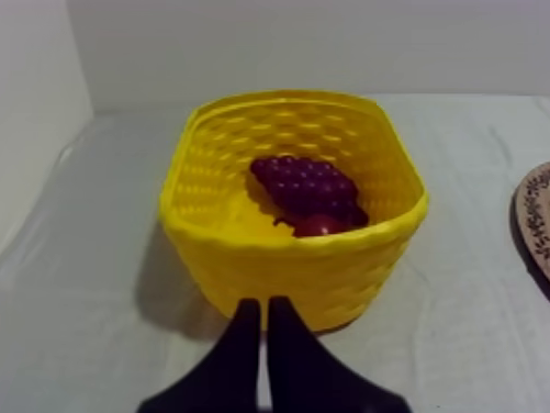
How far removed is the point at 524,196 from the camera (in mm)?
421

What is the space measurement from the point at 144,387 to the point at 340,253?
186 millimetres

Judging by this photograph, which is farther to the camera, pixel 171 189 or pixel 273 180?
pixel 273 180

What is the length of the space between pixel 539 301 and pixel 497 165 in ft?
0.749

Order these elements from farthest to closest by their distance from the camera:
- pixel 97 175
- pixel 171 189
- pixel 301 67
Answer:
pixel 301 67, pixel 97 175, pixel 171 189

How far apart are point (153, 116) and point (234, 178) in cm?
31.6

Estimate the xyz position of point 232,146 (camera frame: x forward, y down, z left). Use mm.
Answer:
(451, -64, 46)

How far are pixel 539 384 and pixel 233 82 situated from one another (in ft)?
2.072

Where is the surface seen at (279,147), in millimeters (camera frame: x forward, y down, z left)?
(468, -65, -5)

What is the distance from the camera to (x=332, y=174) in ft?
1.405

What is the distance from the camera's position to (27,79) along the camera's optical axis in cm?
52.1

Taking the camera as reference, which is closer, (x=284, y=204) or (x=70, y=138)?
(x=284, y=204)

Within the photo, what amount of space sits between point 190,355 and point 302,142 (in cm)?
25.5

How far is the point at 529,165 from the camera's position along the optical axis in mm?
490

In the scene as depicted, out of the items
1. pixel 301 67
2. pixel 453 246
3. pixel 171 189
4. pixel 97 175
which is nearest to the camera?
pixel 171 189

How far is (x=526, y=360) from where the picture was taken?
279 millimetres

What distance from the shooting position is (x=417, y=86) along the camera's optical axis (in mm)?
689

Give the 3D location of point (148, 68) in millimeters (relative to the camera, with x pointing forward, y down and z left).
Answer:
(695, -243, 219)

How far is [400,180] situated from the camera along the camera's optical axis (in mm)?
343

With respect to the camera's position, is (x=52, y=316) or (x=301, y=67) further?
(x=301, y=67)

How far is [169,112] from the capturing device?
70.0 centimetres

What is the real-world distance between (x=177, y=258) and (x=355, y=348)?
19.6 centimetres

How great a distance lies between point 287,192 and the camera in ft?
1.389
